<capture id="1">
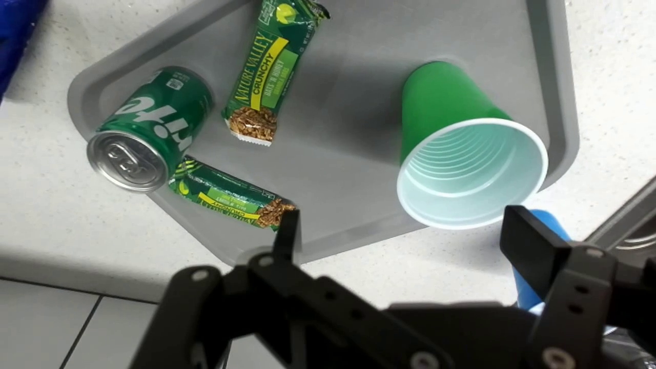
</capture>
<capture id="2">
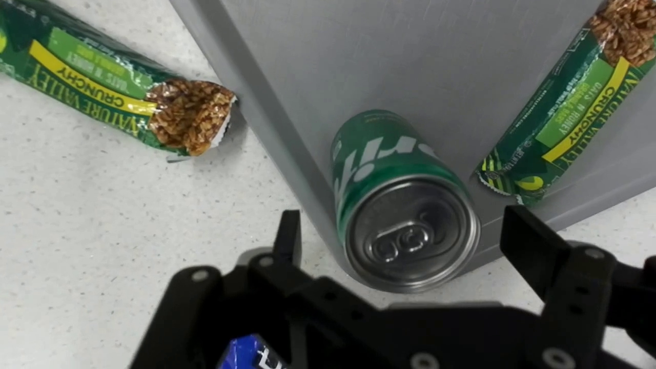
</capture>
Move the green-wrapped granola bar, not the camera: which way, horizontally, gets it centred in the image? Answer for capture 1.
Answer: right
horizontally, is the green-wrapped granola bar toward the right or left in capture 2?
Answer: right
